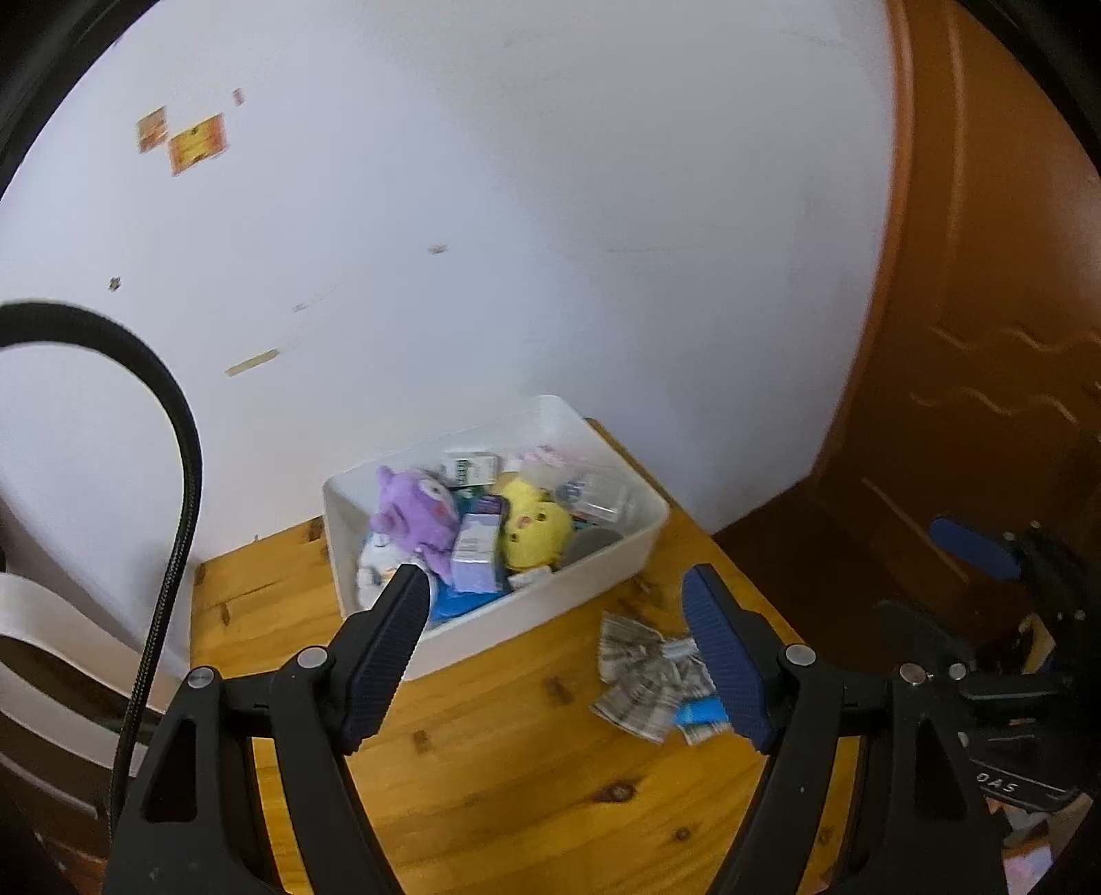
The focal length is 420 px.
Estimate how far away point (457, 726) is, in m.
0.317
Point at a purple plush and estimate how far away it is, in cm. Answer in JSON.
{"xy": [418, 514], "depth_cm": 37.6}
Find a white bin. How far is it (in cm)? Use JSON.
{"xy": [537, 420], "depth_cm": 50.0}
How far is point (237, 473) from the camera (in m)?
0.404
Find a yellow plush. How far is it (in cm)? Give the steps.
Pixel: (537, 527)
Opposite edges: (505, 525), (571, 521)
Span in pixels = √((571 − 505)² + (525 − 521)²) = 66 px
True span ≈ 6.6 cm
Depth = focal length × true span / span in pixels = 420 × 6.6 / 66 = 42.0 cm
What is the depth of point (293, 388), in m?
0.388
